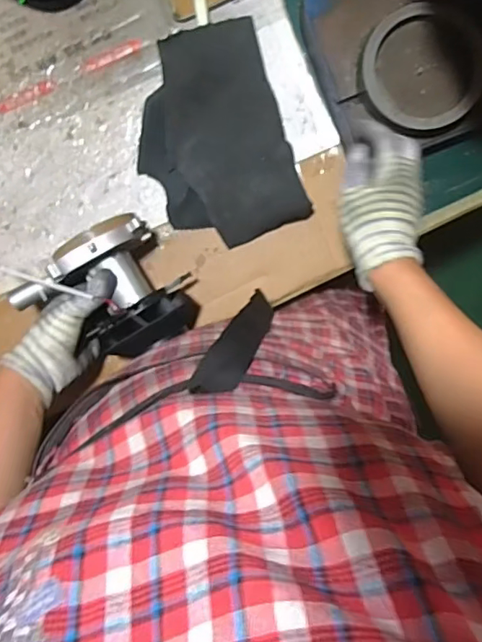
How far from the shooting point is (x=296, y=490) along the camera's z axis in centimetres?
20.8

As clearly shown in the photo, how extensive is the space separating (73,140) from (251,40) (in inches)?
9.32

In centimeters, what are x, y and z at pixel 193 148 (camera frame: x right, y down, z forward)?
(-5.5, -20.1, 58.7)

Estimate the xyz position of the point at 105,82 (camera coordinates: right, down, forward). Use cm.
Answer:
(-15.7, -27.9, 58.7)

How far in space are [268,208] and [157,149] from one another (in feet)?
0.479

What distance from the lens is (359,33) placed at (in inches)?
20.92

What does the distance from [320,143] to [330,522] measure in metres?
0.497

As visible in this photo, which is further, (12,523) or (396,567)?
(12,523)

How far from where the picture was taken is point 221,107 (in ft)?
1.878

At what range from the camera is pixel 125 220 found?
52.8 cm

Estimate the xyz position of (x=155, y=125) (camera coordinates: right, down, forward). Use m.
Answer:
(-0.098, -0.226, 0.584)

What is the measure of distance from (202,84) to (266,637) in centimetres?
54.3

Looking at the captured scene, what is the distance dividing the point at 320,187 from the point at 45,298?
328 mm

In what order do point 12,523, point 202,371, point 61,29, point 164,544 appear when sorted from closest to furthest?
point 164,544
point 12,523
point 202,371
point 61,29

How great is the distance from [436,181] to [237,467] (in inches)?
19.67

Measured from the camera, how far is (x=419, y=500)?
20.1cm

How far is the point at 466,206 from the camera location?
1.991 feet

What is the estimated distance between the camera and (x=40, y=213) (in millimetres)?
616

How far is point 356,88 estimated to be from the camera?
54.4cm

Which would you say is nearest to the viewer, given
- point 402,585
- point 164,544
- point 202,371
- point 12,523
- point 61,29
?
point 402,585

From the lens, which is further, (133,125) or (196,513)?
(133,125)

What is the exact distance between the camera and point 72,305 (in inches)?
20.42

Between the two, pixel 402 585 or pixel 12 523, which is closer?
pixel 402 585
